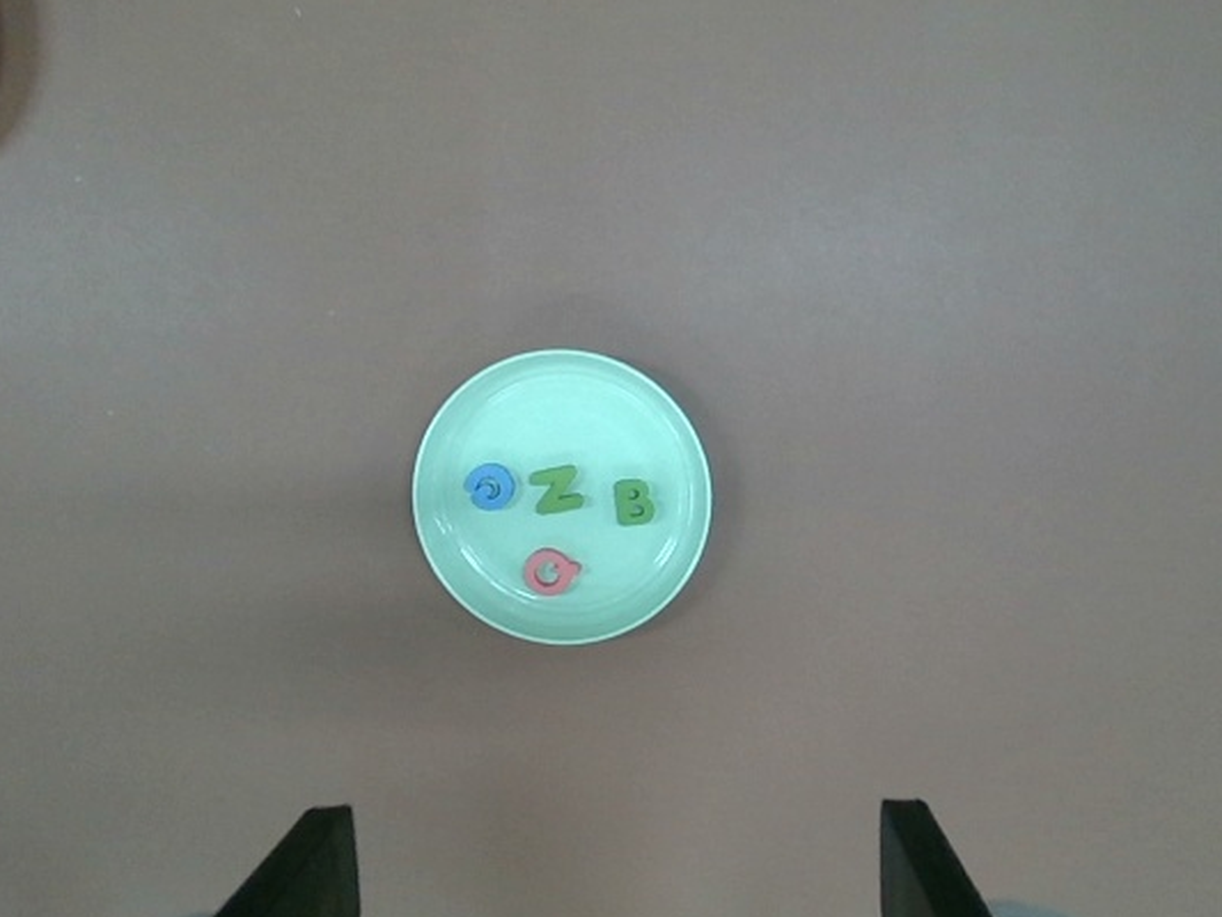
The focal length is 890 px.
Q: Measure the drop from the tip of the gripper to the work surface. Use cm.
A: I'd estimate 45.2 cm.
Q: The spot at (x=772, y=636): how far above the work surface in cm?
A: Its height is 0.0 cm.
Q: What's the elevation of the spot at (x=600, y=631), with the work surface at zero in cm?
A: Its height is 2.2 cm.
